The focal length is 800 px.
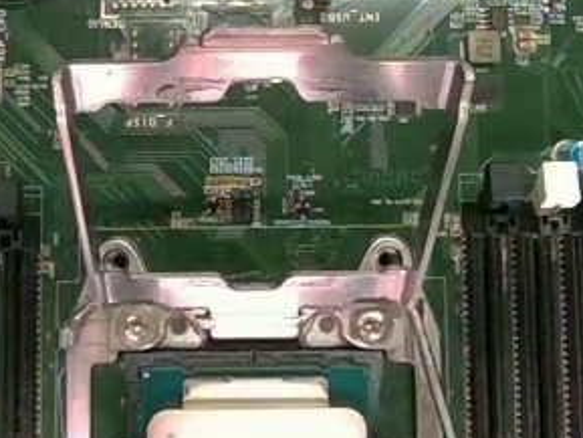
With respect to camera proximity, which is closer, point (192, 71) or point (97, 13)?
point (192, 71)

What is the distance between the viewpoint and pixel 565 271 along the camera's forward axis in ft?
0.549

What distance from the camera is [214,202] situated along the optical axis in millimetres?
166

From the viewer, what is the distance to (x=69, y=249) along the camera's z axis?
0.533 feet

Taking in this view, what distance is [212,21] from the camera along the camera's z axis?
166 mm

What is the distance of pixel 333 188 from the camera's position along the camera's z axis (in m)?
0.168

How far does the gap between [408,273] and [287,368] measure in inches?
1.23

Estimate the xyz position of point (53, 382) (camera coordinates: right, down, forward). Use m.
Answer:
(-0.048, 0.033, 0.161)

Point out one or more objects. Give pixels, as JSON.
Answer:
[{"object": "cpu cover", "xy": [259, 75]}]

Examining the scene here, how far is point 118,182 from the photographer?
0.164 meters

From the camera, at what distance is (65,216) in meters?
0.163

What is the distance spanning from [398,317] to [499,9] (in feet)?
0.223

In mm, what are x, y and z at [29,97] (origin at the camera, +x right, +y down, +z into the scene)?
(-55, -25, 163)

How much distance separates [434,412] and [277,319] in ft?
0.121

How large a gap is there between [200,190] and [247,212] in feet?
0.035

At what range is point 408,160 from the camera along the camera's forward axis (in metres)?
0.170

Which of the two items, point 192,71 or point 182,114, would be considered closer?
point 192,71
